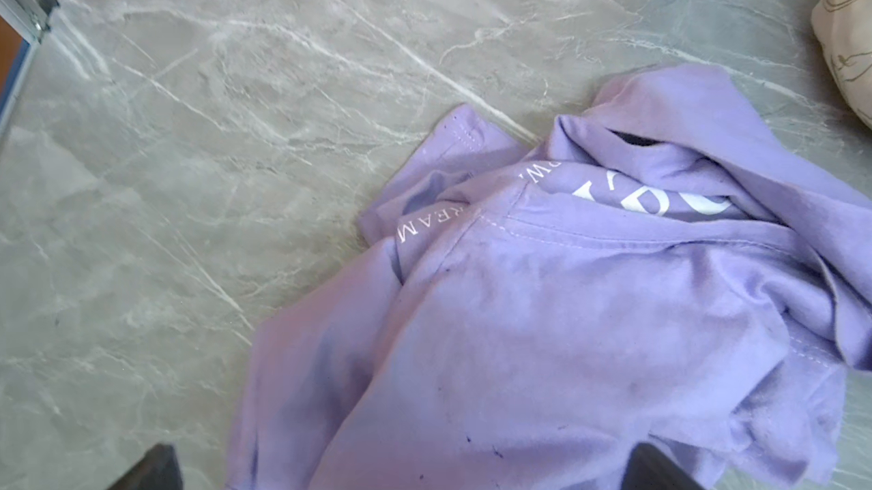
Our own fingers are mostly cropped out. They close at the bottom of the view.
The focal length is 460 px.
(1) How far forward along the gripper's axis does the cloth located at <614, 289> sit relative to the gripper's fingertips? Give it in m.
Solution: 0.092m
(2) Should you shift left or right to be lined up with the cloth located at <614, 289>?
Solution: right
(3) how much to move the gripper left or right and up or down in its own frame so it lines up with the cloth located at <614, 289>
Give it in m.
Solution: 0.087m to the right and 0.024m down
